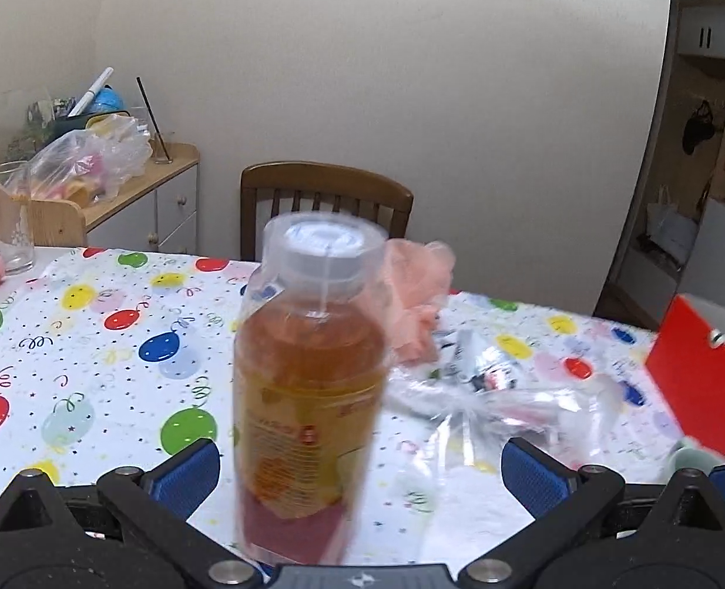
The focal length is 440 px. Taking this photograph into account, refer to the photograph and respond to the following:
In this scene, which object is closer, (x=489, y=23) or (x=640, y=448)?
(x=640, y=448)

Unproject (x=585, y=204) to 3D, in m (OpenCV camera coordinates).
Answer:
(0.672, -0.285, 1.202)

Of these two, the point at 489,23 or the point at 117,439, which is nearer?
the point at 117,439

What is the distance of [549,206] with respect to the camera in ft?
3.945

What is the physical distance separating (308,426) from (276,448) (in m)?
0.020

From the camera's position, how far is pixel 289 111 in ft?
3.512

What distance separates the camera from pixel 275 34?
975 mm

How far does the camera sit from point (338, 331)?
0.153 metres

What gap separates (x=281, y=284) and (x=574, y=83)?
1.240m

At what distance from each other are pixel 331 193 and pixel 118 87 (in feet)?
2.233

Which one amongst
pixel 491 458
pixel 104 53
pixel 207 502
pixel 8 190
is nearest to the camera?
pixel 207 502

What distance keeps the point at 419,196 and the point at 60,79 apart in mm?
1006

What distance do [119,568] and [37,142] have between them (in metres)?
0.954

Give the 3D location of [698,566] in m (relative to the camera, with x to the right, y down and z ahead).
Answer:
(0.052, 0.040, 0.043)

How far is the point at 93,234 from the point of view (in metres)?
0.597

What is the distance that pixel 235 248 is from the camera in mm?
1226

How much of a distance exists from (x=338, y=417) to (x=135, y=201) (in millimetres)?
754

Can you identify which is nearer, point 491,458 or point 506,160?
point 491,458

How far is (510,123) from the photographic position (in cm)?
109.7

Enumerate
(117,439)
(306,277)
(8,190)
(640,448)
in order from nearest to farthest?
(306,277), (117,439), (640,448), (8,190)

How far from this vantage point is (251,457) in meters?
0.173

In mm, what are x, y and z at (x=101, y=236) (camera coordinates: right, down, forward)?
(-419, -103, 620)

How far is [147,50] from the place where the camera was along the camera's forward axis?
0.952m
